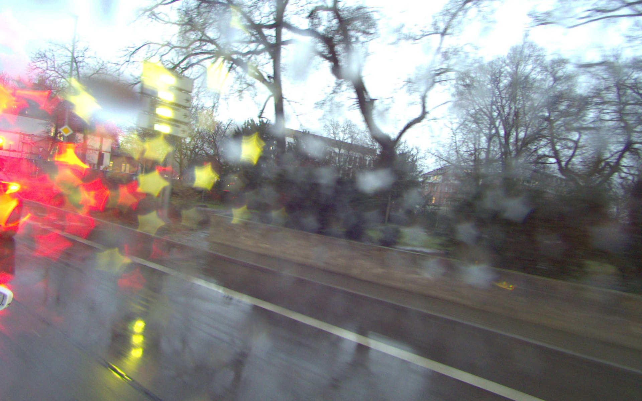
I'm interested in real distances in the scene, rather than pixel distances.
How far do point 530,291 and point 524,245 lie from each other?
5.26 feet

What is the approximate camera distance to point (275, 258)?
328 inches

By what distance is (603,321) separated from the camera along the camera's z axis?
16.6ft

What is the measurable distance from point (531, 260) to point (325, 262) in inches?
171

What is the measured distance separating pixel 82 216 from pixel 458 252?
508 inches

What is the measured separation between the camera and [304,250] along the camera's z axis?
26.2 feet

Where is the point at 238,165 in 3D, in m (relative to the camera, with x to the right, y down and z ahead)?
(-8.30, -4.19, 32.69)

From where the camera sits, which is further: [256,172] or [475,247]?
[256,172]

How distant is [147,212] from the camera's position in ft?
43.8

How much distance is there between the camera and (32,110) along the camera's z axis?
1497cm

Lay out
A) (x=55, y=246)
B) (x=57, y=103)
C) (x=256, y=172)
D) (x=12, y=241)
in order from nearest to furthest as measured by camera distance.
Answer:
(x=12, y=241) → (x=55, y=246) → (x=57, y=103) → (x=256, y=172)

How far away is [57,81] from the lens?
15.3 m

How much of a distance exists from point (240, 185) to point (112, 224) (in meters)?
21.4

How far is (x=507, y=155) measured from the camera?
20.2 metres

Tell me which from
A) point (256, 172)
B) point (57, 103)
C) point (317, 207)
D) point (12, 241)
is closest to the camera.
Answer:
point (12, 241)

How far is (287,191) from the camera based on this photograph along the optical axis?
9.77m

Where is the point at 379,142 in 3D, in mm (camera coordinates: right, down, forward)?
(2284, -2570, 13229)

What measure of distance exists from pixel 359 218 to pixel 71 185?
530 inches

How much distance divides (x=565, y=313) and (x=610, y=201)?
8.60ft

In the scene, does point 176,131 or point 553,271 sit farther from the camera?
point 176,131

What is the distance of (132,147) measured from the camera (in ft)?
37.3

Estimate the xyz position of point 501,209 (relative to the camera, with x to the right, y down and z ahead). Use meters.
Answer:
(3.90, 0.00, 7.19)

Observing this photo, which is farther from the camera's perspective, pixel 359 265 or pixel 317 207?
pixel 317 207
